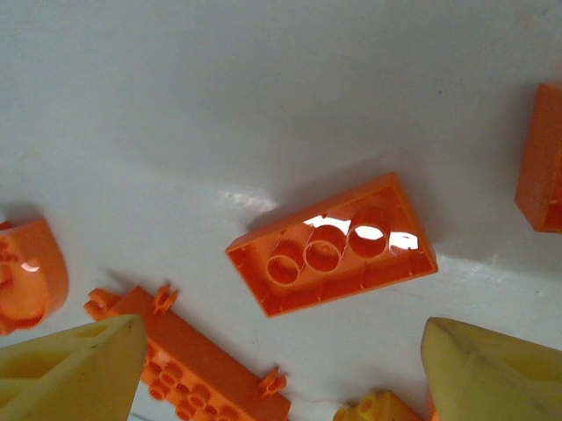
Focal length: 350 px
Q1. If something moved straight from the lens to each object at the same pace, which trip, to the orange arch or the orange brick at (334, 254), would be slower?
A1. the orange arch

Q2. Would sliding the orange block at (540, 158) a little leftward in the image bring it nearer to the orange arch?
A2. yes

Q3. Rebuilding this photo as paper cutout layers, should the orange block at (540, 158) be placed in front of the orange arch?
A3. yes

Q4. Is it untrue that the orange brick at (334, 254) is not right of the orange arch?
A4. yes

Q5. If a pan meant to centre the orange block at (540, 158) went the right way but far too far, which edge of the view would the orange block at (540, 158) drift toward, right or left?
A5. left

